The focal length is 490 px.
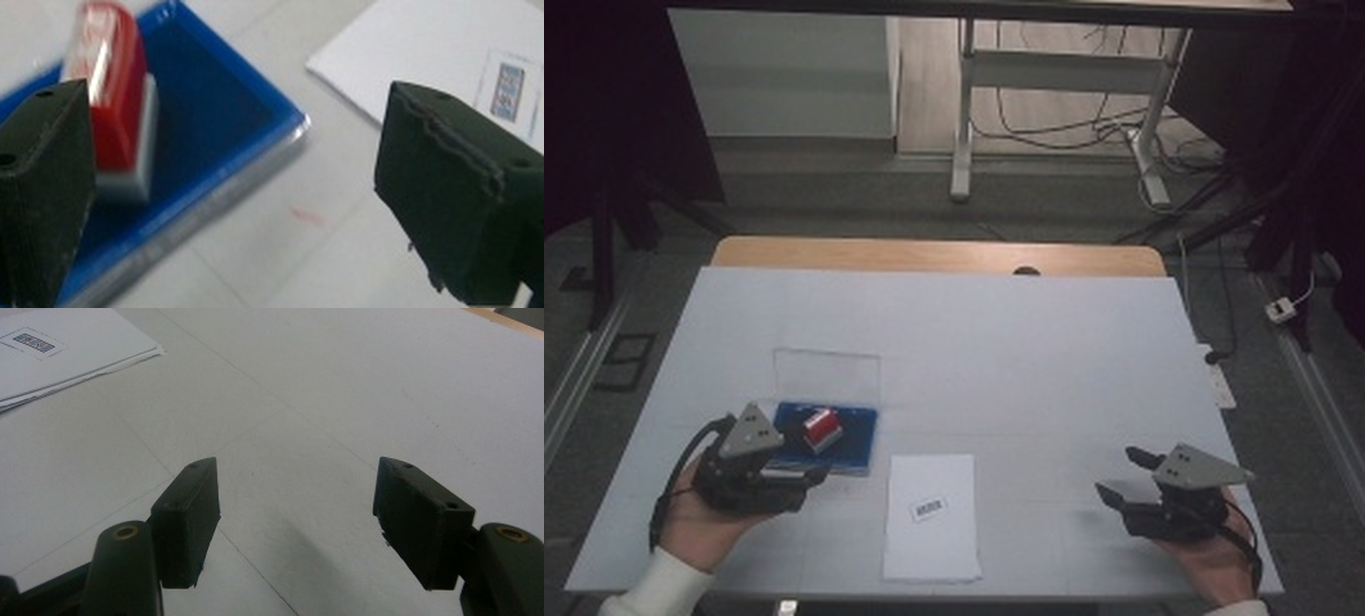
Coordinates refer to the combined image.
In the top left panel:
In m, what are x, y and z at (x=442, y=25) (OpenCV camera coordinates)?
(0.078, -0.059, 0.237)

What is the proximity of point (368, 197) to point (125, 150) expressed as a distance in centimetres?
9.6

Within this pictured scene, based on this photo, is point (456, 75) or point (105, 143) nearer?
point (105, 143)

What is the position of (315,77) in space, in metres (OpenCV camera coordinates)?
(0.018, -0.034, 0.218)

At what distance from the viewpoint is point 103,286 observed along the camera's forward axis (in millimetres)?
156

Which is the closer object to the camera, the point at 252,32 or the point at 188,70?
the point at 188,70

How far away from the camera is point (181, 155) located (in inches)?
6.98

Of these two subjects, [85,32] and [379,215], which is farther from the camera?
[379,215]

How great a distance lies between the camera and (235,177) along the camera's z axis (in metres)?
0.177

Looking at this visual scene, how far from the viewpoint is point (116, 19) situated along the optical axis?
16.0 centimetres

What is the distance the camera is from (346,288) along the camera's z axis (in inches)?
6.91

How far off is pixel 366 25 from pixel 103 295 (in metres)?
0.165

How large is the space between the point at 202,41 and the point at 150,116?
0.045 metres

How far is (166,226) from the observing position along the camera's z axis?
164 mm

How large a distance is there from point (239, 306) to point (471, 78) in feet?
0.460

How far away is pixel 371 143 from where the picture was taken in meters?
0.205

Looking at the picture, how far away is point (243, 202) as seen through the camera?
7.35 inches
